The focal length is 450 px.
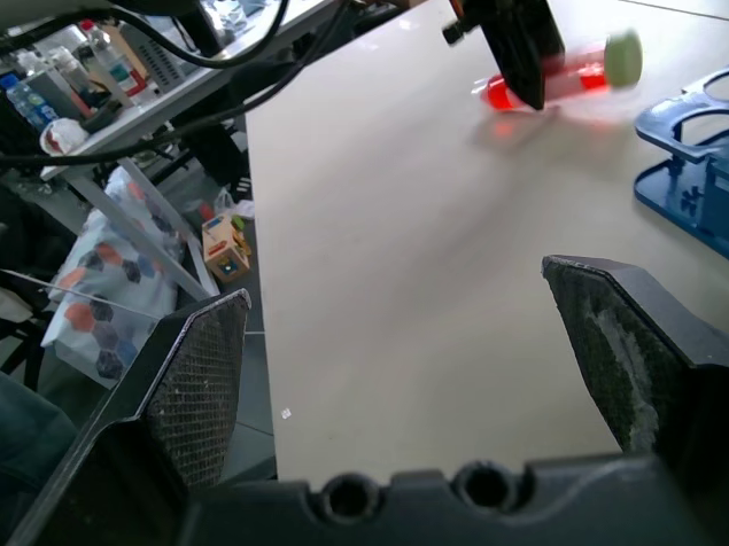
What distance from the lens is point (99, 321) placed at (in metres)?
1.159

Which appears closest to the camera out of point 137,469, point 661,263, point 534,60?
point 137,469

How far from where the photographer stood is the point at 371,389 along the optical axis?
0.224 meters

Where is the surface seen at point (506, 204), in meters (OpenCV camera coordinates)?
(0.090, -0.043, 0.287)

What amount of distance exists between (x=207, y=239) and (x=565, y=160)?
1383mm

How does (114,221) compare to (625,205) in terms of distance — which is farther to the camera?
(114,221)

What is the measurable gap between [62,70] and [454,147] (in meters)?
1.166

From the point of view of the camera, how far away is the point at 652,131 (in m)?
0.217

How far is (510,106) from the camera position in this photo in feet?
1.137

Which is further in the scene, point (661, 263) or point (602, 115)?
point (602, 115)

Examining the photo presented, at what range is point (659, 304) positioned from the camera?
0.068m

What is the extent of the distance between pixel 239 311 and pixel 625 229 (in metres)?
0.220

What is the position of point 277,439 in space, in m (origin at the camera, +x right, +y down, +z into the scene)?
(-0.043, 0.083, 0.224)

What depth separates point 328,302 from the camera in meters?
0.283

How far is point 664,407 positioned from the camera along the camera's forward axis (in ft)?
0.205

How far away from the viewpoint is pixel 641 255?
0.225m

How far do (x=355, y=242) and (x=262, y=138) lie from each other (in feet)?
0.921

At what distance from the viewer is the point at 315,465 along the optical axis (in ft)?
0.677

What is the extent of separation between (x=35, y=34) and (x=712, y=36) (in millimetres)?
463

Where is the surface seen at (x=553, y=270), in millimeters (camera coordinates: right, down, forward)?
(41, -1, 98)

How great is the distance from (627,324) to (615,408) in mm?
16

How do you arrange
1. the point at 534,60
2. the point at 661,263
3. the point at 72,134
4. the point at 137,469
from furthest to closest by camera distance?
the point at 72,134
the point at 534,60
the point at 661,263
the point at 137,469

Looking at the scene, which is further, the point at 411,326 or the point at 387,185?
the point at 387,185
